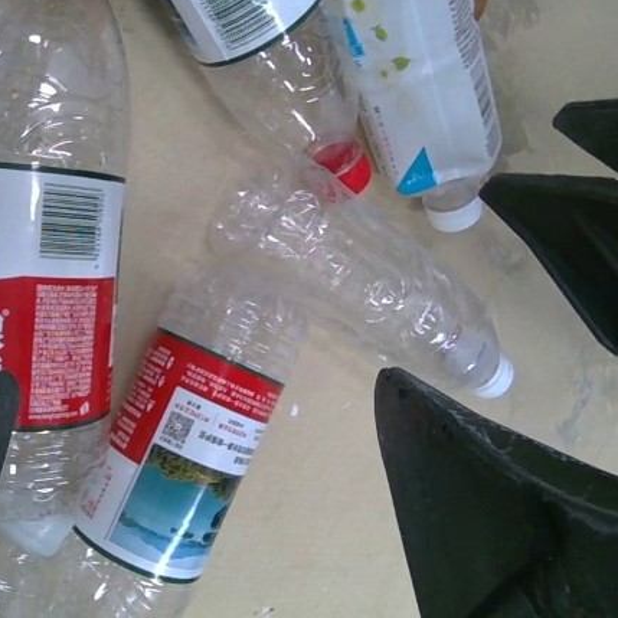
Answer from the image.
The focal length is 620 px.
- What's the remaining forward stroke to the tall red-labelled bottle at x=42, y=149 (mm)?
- ~91 millimetres
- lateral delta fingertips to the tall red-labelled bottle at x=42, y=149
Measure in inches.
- left 2.1 inches
